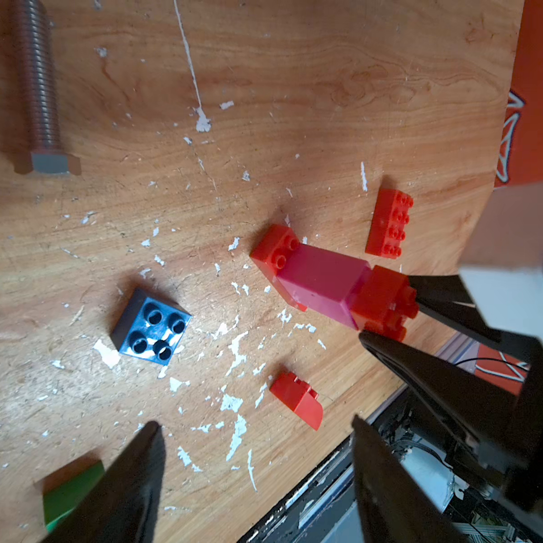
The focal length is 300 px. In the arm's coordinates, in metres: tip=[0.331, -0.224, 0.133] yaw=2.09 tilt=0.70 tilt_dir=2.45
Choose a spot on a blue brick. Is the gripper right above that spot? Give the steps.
Blue brick: at (150, 327)
Going straight down, the gripper lands at: (144, 326)
Error right in the image ≈ 0.003 m
Error up in the image ≈ -0.001 m
Image right, in the arm's axes = (cos(yaw), sin(yaw)) = (cos(2.09), sin(2.09)) = (-0.496, 0.868)
Image up, in the arm's axes = (-sin(yaw), cos(yaw)) = (-0.868, -0.496)
Move = error right × image right + error up × image up = 0.003 × (-0.496, 0.868) + (-0.001) × (-0.868, -0.496) = (-0.001, 0.003) m
Target = tip + move = (0.331, -0.224) + (-0.001, 0.003) = (0.330, -0.221) m
Distance to move = √((-0.001)² + 0.003²) = 0.003 m
Lined up (within 0.02 m)? 0.003 < 0.02, so yes
